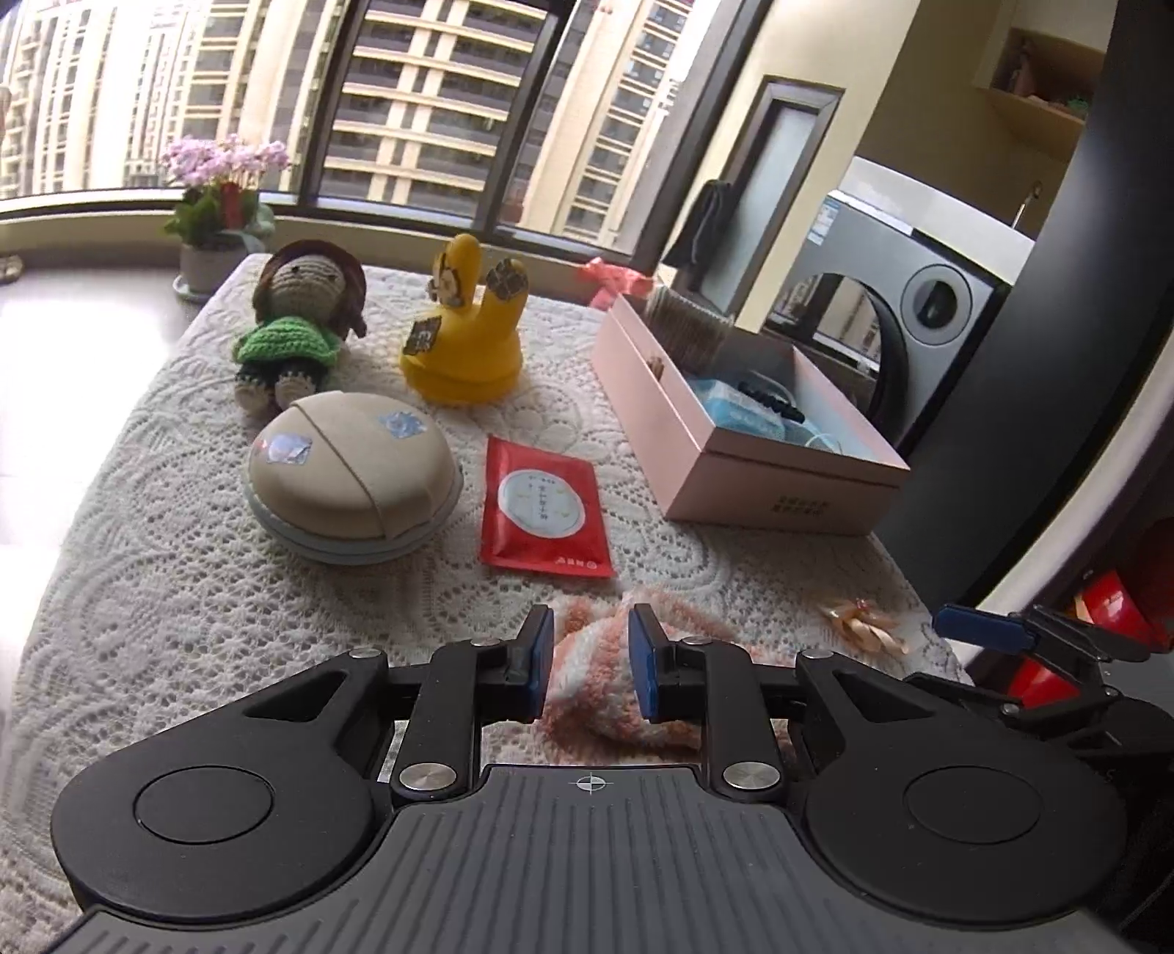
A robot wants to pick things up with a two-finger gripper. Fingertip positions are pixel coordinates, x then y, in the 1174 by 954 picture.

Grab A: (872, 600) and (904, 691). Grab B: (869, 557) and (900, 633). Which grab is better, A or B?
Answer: A

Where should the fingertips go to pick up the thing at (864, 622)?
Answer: [[840, 589], [886, 674]]

